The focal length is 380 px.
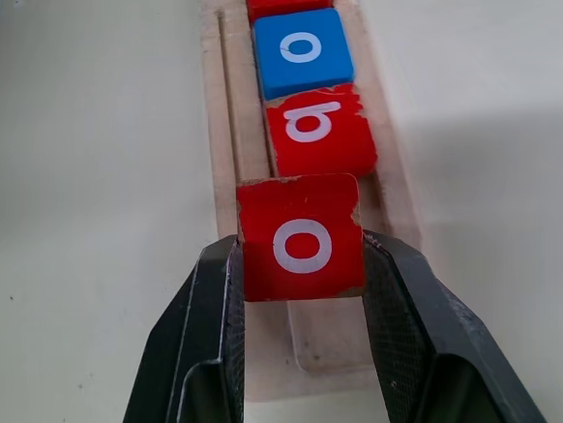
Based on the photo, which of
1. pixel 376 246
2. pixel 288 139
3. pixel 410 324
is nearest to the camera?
pixel 410 324

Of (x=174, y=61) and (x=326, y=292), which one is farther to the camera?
(x=174, y=61)

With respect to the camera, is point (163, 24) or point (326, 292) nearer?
point (326, 292)

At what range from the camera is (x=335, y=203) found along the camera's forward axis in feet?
0.318

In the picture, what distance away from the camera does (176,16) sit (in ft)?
0.490

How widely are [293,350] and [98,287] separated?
0.064 metres

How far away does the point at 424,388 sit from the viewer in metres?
0.062

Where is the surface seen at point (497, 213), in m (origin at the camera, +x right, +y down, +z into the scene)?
(0.069, 0.001, 0.124)

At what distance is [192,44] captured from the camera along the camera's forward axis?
0.474 feet

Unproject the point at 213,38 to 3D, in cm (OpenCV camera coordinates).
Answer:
(-2.5, -6.4, 14.1)

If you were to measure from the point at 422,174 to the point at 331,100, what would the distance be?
0.039 metres

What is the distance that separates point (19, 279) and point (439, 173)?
5.60 inches

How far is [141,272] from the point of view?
0.118 m

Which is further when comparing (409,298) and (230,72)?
(230,72)

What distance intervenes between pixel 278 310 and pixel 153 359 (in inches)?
2.20

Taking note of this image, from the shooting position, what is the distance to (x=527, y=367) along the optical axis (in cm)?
10.9

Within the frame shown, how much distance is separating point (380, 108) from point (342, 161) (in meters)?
0.034

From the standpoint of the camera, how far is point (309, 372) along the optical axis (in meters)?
0.105

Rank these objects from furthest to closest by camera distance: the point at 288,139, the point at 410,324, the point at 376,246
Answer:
the point at 288,139 > the point at 376,246 > the point at 410,324

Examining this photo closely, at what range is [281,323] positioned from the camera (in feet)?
0.361

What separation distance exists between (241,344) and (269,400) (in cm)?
3.7

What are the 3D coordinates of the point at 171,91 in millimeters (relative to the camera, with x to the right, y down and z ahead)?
(-40, -44, 138)

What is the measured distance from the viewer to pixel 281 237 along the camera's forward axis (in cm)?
9.6
